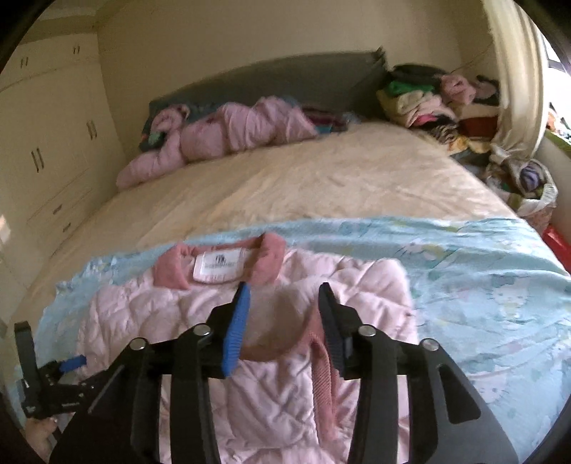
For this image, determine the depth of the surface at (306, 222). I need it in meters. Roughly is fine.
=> 0.43 meters
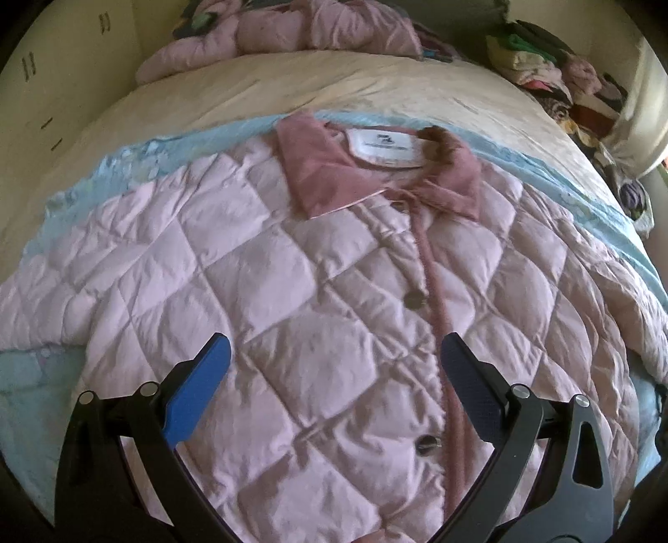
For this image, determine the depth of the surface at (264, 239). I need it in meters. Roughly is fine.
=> 0.19 meters
